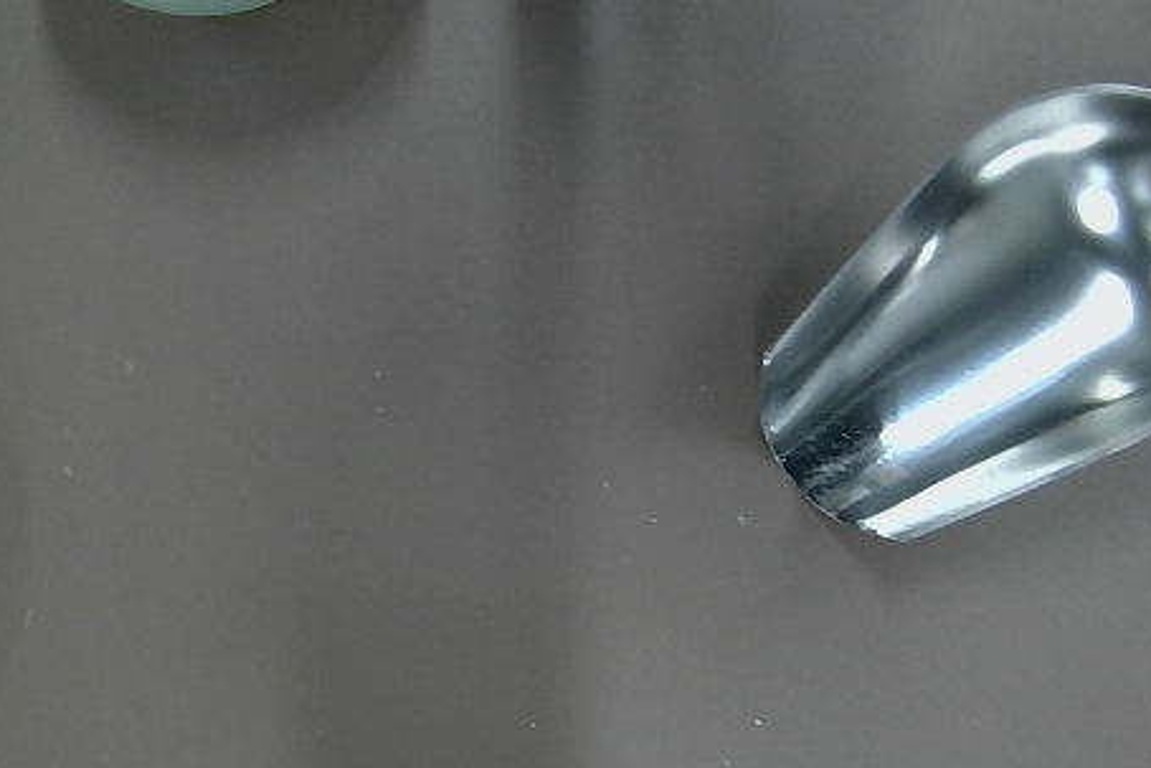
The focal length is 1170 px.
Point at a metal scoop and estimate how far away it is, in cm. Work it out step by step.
Position in the image: (1081, 277)
Endpoints: (984, 127), (1140, 440)
Span in pixels = sqrt((1140 - 984)^2 + (440 - 127)^2) = 350 px
True span ≈ 10.0 cm
Distance from the camera = focal length * true span / span in pixels = 1170 * 10.0 / 350 = 33.4 cm
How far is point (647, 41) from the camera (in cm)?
38.2
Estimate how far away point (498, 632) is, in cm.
37.7
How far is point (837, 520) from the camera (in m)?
0.37
